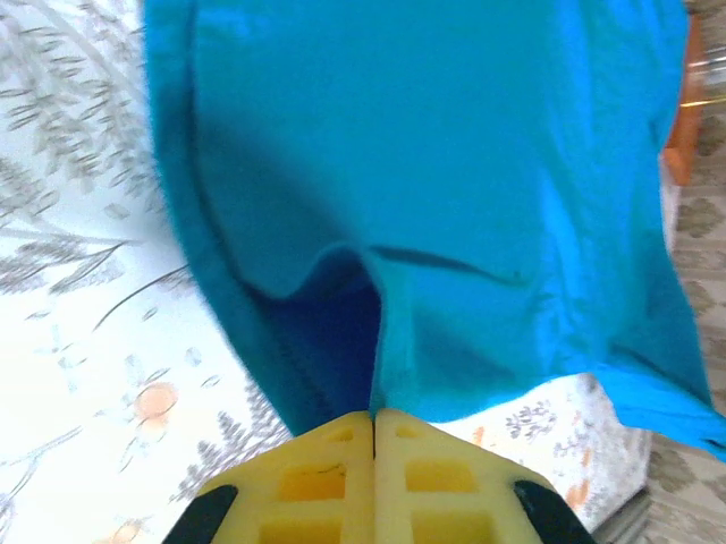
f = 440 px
Looking through the camera, the cloth seen at (454,170) is about 26 centimetres away.
Looking through the camera, the spot at pixel (212,468) is about 16 centimetres away.
Looking through the camera, the spot at pixel (489,240) is about 28 centimetres away.
Looking through the camera, the spot at pixel (163,493) is about 15 centimetres away.
